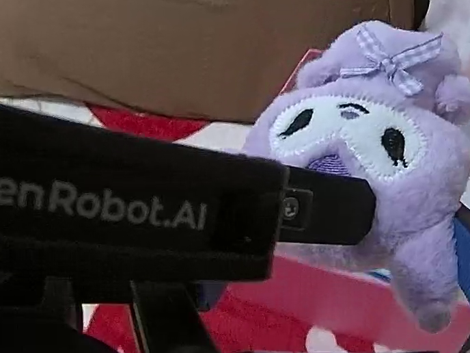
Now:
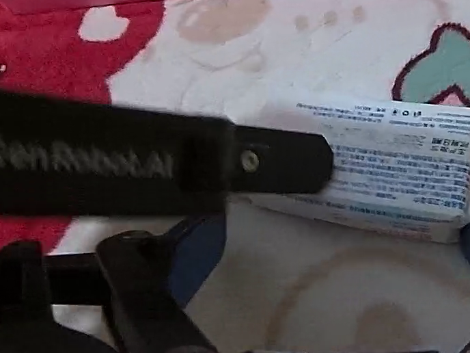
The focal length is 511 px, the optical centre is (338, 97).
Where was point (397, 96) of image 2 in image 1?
out of view
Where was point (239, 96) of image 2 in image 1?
out of view
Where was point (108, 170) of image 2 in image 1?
on the gripper
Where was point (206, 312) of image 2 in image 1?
out of view
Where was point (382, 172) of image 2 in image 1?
out of view
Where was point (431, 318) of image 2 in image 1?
out of view
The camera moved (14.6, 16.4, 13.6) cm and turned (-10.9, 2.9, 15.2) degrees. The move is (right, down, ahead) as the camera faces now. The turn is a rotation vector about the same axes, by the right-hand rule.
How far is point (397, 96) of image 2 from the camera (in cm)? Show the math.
Same point in image 1: out of view, so can't triangulate
Depth by eye ≈ 19.9 cm
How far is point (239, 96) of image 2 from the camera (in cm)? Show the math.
Same point in image 1: out of view, so can't triangulate
Depth by eye ≈ 21.3 cm
